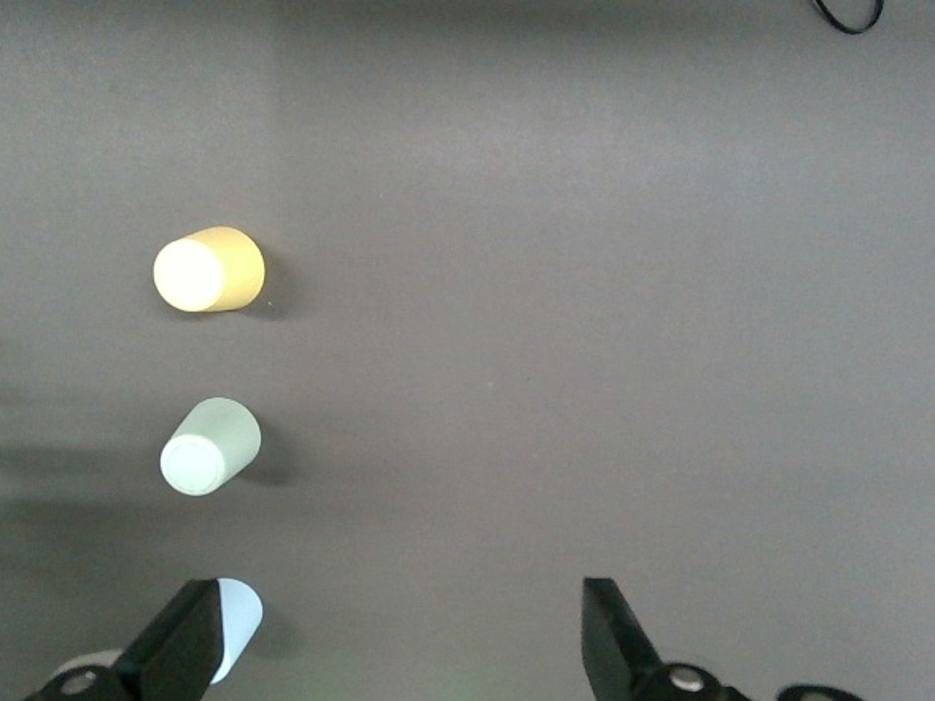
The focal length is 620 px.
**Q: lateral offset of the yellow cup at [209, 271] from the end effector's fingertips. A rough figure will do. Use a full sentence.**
I need to move sideways to line up with the yellow cup at [209, 271], and the move is 160 mm to the left.

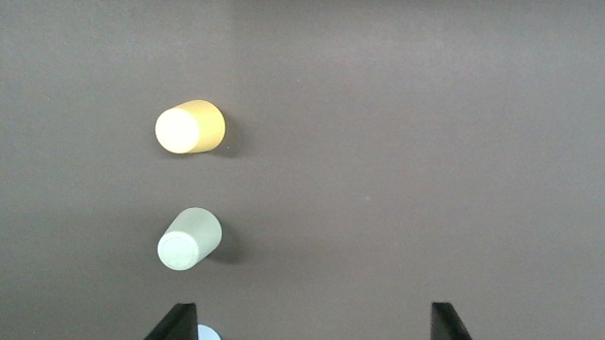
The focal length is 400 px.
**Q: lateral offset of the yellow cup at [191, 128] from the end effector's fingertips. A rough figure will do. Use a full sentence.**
I need to move sideways to line up with the yellow cup at [191, 128], and the move is 163 mm to the left.

